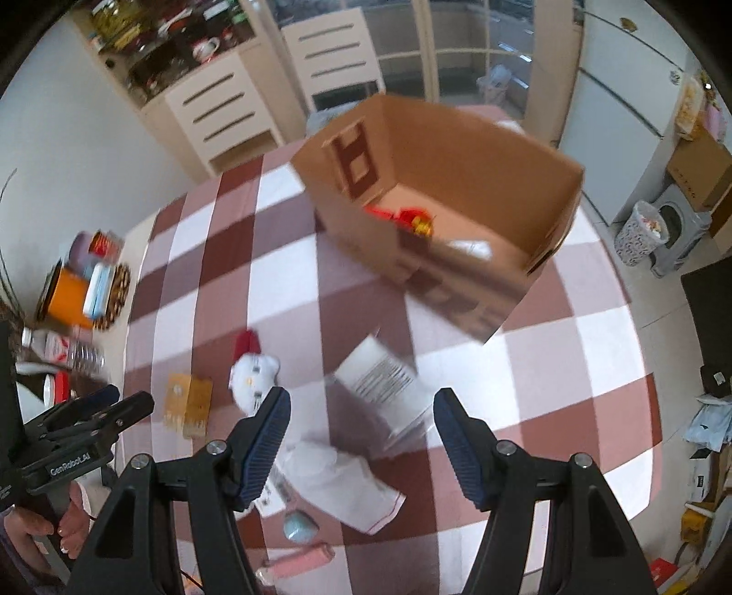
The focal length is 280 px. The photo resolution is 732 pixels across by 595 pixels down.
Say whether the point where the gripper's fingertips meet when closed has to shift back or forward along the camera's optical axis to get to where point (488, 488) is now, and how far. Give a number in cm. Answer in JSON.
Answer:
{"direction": "back", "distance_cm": 6.9}

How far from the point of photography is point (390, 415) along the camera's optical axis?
266 mm

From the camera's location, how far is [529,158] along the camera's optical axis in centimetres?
19.4

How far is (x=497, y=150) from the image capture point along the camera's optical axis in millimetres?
213

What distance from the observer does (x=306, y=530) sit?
23.5cm

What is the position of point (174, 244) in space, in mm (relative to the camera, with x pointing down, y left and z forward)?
(-147, 379, 469)

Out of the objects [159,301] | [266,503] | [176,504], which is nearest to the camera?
[266,503]

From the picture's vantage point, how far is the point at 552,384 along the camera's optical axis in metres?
0.26

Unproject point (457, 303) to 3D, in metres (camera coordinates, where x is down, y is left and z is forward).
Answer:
(-0.011, -0.084, 0.234)

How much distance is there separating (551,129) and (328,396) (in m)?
1.86

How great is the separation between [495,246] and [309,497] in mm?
366

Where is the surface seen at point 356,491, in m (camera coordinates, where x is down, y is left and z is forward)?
(0.172, 0.004, 0.237)

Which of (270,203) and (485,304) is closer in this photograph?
(485,304)

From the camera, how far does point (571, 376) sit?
9.98 inches

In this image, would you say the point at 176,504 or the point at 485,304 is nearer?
the point at 485,304

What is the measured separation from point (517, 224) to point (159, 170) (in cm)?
140.1

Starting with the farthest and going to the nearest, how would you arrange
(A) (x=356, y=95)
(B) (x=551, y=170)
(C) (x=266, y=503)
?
(A) (x=356, y=95), (C) (x=266, y=503), (B) (x=551, y=170)

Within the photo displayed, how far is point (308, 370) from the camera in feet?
1.06

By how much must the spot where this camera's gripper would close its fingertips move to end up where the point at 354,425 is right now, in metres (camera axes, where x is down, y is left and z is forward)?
(0.083, 0.007, 0.163)

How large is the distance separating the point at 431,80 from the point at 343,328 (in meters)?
1.54

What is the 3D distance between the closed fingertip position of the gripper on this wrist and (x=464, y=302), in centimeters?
13.5

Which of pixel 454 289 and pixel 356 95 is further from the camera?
pixel 356 95

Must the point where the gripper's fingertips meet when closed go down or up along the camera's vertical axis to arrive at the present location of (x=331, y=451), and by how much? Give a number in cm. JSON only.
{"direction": "down", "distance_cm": 9.3}

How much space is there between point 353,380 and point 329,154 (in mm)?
232

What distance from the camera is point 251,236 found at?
41.8 cm

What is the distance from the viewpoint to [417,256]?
0.20m

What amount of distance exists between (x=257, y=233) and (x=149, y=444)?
15.88 inches
